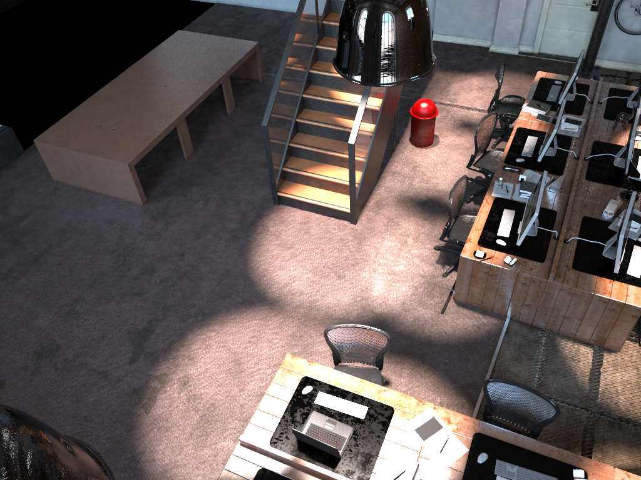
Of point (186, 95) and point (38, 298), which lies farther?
point (186, 95)

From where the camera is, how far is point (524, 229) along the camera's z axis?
18.2 feet

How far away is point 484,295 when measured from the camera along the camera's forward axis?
6.01 metres

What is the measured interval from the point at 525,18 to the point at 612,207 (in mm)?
5288

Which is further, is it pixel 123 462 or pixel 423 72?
pixel 123 462

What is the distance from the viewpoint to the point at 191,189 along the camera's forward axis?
797 cm

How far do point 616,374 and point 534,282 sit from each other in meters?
1.21

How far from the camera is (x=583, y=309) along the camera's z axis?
18.1 ft

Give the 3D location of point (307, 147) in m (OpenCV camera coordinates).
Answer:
(-0.17, -1.23, 7.39)

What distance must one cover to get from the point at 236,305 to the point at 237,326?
0.96 feet

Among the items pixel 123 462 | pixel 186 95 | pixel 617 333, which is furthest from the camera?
pixel 186 95

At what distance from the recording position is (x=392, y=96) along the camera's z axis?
7.43 meters

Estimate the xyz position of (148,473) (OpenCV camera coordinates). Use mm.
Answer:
(-1578, 2140, 5080)

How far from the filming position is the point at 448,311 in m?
6.17

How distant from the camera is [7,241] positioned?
24.3 feet

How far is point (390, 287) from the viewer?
6459mm

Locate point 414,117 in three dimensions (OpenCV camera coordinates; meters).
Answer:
(1.37, -1.78, 8.06)

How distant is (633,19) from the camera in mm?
9034

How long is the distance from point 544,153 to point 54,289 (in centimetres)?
610

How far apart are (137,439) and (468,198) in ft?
16.2

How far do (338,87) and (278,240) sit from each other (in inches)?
88.5

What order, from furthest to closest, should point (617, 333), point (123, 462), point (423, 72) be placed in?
1. point (617, 333)
2. point (123, 462)
3. point (423, 72)

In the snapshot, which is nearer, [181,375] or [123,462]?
[123,462]
